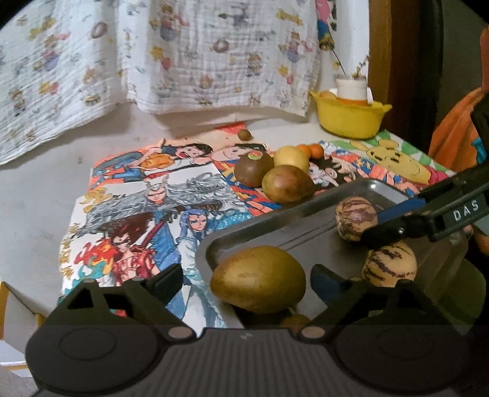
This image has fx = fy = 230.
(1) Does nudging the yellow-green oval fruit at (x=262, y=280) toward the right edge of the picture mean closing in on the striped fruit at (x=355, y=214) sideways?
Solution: yes
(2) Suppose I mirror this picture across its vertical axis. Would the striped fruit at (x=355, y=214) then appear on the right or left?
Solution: left
